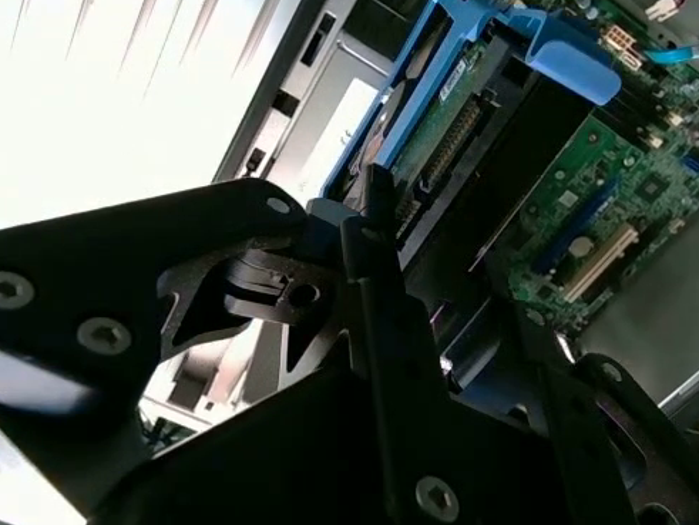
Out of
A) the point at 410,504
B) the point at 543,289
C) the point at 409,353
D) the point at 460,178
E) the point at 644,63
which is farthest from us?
the point at 543,289

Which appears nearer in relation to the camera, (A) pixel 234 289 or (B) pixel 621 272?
(A) pixel 234 289

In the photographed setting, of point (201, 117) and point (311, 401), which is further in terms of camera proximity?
point (201, 117)

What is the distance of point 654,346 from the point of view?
44.5 centimetres

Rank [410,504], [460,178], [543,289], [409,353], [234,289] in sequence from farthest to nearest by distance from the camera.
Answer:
[543,289] > [460,178] > [234,289] > [409,353] > [410,504]

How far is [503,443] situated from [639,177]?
0.44 m

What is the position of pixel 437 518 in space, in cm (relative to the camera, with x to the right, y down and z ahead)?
(1.0, 3.0, 6.5)

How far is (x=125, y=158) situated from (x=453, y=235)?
0.43 m

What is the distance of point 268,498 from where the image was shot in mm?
65

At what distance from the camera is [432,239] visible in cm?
13.5

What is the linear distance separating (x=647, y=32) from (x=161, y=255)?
43.3cm

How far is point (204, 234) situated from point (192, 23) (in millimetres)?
394

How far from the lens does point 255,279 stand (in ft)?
0.35

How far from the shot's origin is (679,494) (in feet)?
0.31

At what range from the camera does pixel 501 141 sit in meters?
0.12

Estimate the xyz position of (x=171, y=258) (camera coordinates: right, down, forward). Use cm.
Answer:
(-2.7, -0.1, 8.7)

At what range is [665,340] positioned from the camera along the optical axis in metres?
0.44

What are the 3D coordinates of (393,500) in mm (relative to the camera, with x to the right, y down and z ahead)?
(5, 27, 65)

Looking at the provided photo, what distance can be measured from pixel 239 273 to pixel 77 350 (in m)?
0.04

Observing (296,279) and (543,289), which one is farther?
(543,289)

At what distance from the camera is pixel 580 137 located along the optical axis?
1.435 ft

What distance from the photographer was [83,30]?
44.2 cm

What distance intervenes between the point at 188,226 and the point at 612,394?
0.09m
